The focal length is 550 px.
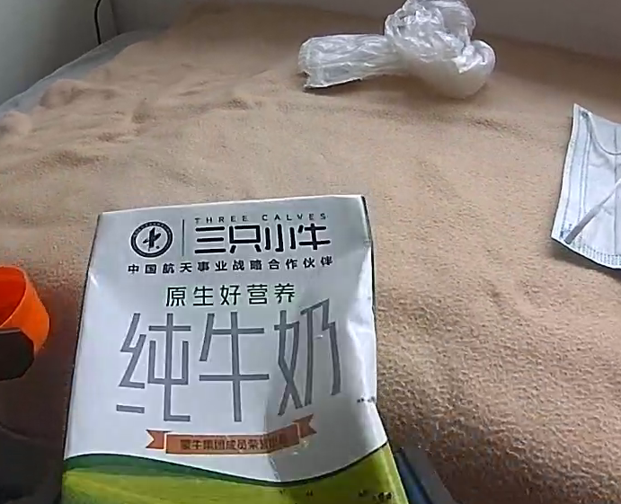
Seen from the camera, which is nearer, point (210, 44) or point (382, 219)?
point (382, 219)

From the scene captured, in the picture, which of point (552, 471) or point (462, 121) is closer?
point (552, 471)

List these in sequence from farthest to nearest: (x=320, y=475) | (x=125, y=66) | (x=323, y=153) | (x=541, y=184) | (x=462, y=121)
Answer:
(x=125, y=66) > (x=462, y=121) > (x=323, y=153) > (x=541, y=184) > (x=320, y=475)

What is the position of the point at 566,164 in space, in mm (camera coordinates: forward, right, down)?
(287, 145, -51)

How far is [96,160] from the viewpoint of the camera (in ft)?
1.087

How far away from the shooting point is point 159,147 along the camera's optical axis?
0.328 meters

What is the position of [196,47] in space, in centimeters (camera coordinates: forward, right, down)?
(50.4, -10.5, -20.1)

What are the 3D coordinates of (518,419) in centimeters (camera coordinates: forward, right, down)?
(16.6, 6.9, 5.3)

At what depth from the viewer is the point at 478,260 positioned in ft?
0.739

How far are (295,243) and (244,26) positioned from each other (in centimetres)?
48.1

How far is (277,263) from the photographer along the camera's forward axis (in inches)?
4.52

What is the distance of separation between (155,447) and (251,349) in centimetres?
2.6

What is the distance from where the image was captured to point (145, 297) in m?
0.109

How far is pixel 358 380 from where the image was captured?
99 mm

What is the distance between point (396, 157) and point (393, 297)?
0.383 ft

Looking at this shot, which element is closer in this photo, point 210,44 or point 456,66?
point 456,66

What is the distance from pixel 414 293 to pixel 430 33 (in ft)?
0.749

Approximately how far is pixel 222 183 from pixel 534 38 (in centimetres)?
36.4

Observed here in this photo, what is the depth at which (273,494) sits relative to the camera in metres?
0.087

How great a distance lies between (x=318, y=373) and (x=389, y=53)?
1.097 ft

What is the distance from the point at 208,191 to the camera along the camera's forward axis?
0.278 metres

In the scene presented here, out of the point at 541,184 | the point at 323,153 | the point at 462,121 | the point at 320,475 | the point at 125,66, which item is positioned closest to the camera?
the point at 320,475

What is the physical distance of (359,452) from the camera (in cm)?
9.1
